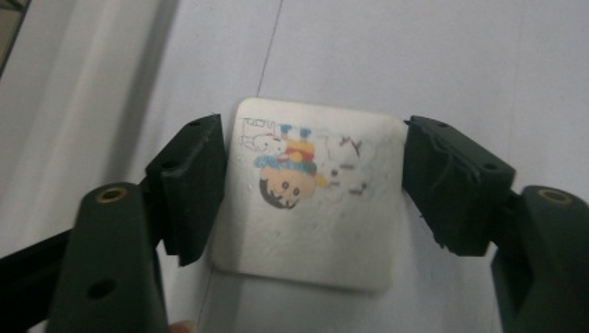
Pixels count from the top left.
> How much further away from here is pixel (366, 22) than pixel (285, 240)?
Approx. 30 millimetres.
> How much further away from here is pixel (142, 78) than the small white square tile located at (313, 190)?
Approx. 25 millimetres.
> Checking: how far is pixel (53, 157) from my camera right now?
Approx. 106 millimetres.
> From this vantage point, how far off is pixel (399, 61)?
Approx. 112 millimetres.
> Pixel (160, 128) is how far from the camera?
Approx. 108 millimetres.
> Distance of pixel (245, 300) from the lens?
Approx. 97 millimetres.
